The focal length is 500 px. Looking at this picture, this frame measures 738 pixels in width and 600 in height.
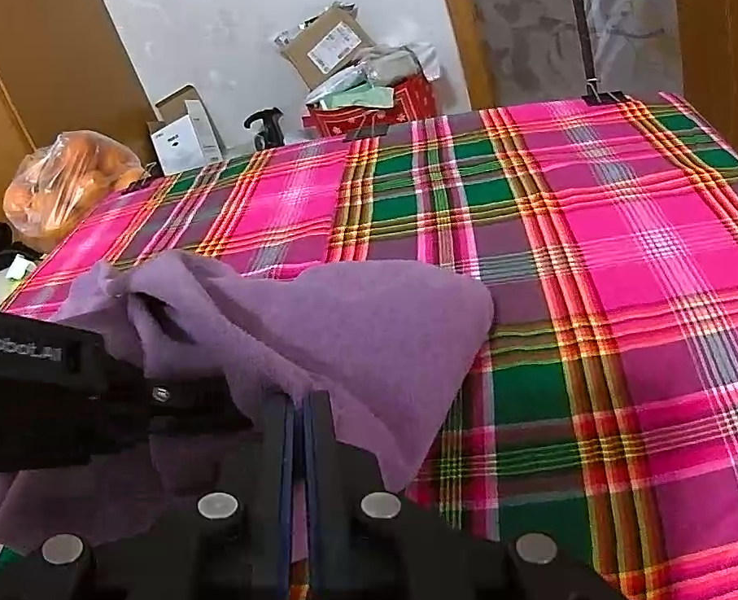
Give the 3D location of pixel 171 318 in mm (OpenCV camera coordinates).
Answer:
(-69, 7, 165)

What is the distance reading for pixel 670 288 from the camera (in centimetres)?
25.0

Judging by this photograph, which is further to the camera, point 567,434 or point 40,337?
point 567,434

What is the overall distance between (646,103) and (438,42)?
0.954 meters

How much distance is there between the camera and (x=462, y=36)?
4.003 ft

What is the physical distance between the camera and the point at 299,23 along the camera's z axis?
123.5cm

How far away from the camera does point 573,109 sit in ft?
1.520

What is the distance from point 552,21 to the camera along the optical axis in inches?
54.80

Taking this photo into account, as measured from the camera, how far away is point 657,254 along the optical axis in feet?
0.902

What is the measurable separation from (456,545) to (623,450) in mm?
156

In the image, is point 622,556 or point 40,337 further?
point 622,556

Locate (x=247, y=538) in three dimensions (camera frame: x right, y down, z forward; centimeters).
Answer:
(-2.0, 4.1, 7.7)

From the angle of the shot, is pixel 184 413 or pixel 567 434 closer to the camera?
pixel 184 413

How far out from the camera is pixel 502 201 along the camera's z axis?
14.30 inches

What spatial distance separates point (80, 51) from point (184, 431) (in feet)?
4.455

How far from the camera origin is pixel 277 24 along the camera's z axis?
1236mm

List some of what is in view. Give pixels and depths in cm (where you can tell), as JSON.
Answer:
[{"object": "plaid bed", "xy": [670, 273], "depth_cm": 25.9}, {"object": "purple garment", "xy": [345, 330]}]

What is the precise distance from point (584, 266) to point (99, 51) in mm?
1420
